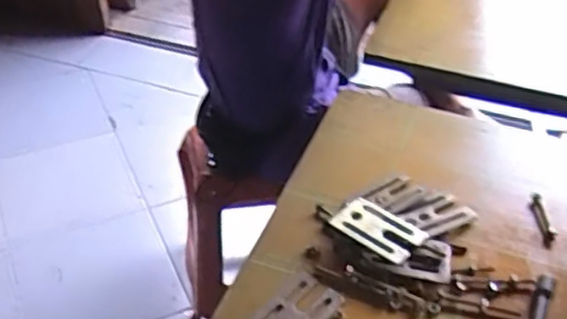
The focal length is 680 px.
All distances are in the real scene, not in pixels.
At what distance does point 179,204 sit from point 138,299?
0.973ft

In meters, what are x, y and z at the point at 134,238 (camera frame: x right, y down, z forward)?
(-0.412, 0.220, 1.862)

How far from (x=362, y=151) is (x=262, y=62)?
0.561 metres

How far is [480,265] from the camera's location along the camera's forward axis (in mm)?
621

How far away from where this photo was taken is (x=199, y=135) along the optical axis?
56.20 inches

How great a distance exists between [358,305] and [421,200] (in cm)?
14.4

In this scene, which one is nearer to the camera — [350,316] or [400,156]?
[350,316]

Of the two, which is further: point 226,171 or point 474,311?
point 226,171

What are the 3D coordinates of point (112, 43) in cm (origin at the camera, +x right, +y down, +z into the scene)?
(-61.6, -41.5, 247.3)

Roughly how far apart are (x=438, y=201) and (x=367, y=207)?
79 millimetres

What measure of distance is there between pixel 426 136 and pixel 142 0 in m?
2.071

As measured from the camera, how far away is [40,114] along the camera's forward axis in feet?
7.226

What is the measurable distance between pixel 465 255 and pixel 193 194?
3.274 ft

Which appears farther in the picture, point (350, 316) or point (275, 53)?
point (275, 53)

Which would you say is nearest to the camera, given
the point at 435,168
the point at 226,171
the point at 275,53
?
the point at 435,168

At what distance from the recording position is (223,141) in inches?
55.83

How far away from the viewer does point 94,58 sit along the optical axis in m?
2.395

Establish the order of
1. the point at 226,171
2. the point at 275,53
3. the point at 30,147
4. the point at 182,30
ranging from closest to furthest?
the point at 275,53
the point at 226,171
the point at 30,147
the point at 182,30

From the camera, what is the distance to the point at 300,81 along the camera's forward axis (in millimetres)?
1278

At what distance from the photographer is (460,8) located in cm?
116.1

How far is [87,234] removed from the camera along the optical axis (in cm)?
190.0

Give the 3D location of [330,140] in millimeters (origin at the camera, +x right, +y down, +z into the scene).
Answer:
(54, -21, 785)

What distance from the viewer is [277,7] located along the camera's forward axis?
3.936ft
